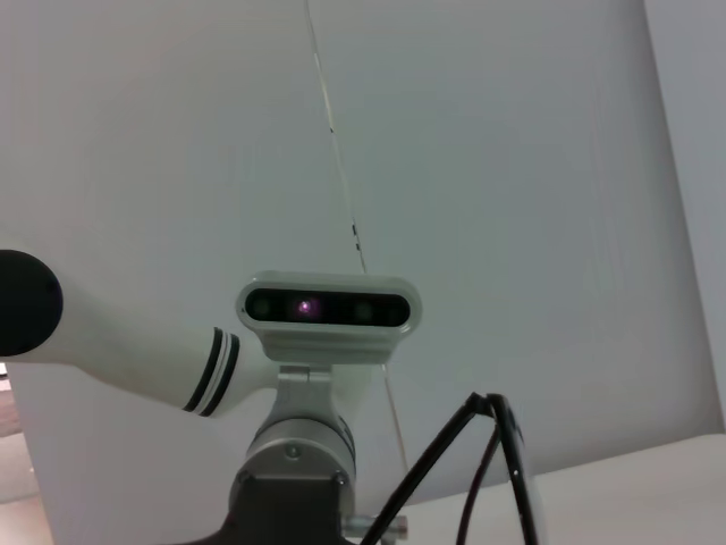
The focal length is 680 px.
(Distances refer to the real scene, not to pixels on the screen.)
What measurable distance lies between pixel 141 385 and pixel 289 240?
344 millimetres

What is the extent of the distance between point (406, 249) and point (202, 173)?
22.9cm

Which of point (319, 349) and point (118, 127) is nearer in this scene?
point (319, 349)

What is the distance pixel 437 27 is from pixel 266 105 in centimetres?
19.7

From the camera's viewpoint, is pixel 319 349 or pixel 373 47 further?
pixel 373 47

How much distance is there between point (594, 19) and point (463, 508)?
54.3 cm

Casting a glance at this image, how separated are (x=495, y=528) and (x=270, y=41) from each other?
536 mm

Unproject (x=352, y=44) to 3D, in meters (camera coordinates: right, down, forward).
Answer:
(-0.019, -0.238, 0.715)

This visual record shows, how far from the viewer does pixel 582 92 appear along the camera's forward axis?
756mm

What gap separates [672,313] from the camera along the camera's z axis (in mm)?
802

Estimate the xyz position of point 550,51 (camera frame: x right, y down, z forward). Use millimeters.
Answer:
(194, -240, 745)

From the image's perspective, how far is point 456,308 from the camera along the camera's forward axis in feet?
2.504

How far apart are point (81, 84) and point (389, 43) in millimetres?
312

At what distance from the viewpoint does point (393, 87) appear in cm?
72.6

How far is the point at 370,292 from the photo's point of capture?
0.993 ft

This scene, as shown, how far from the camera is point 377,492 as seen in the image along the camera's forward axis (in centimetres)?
77.3

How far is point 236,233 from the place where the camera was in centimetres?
72.1

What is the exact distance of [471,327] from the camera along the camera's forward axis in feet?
2.519

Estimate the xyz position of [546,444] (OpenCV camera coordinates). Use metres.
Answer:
(0.202, 0.196, 0.796)

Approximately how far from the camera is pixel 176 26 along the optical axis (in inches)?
27.14

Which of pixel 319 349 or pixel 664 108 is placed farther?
pixel 664 108
